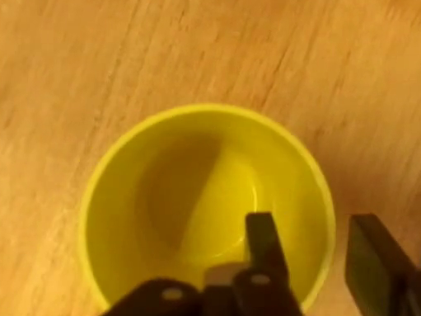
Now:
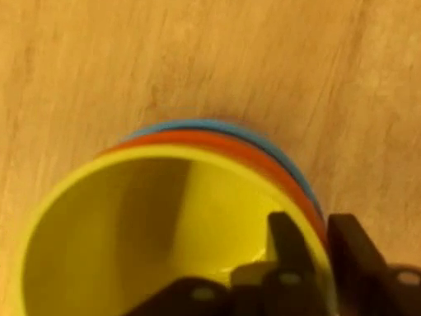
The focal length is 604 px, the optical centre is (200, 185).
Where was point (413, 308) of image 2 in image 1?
on the gripper
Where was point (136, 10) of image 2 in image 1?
[420, 108]
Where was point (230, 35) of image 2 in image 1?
out of view
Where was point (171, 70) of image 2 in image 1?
out of view
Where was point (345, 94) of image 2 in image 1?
out of view
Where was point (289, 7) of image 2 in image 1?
out of view
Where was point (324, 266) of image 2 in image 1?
on the gripper
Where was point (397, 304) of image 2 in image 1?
on the gripper
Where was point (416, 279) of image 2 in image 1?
on the gripper
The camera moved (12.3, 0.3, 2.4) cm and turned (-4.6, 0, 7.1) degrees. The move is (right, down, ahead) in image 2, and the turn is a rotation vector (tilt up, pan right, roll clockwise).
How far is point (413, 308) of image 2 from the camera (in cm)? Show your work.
In image 1: it moves with the camera, so can't triangulate
Depth by eye ≈ 11.6 cm
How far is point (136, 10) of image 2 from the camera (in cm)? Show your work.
In image 1: (420, 108)
Lens distortion: small
With the camera's turn undone = (420, 108) rotated by (4.6, 0, -7.1) degrees = (409, 31)
Parallax in x = 409 - 136 = 273 px
Pixels from centre = 409 - 200 = 209 px
Depth = (focal length * move right - pixels from centre * move ahead) / parallax = (604 * 12.3 - 209 * 2.4) / 273 = (7429.2 - 501.6) / 273 = 6927.6 / 273 = 25.4 cm
